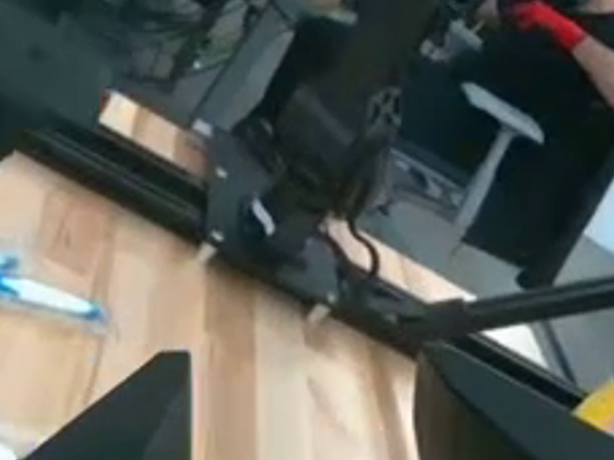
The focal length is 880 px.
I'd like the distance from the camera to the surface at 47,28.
Its depth is about 25 cm.

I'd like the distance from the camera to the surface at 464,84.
Its depth is about 233 cm.

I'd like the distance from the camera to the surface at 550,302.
Its depth is about 74 cm.

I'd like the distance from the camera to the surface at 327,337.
Its depth is about 70 cm.

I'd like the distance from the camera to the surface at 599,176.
Its depth is about 232 cm.

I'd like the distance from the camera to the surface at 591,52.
Its depth is about 227 cm.

